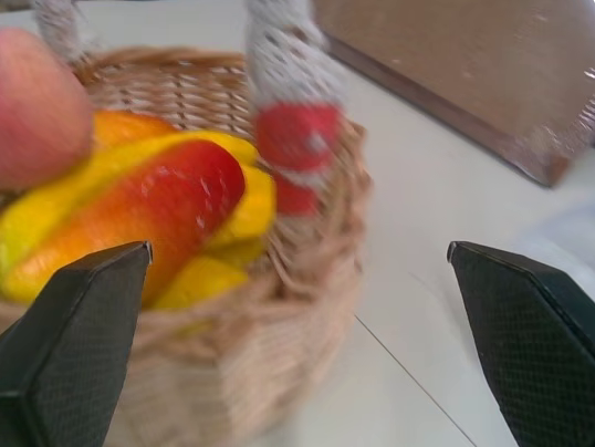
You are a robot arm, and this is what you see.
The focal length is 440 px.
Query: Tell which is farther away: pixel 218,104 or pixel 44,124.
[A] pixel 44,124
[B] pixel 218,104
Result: [B]
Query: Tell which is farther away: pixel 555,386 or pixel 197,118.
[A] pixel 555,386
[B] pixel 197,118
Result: [B]
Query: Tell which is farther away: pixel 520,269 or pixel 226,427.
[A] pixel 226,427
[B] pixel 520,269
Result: [A]
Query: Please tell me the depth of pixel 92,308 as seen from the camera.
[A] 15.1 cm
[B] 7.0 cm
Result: [B]
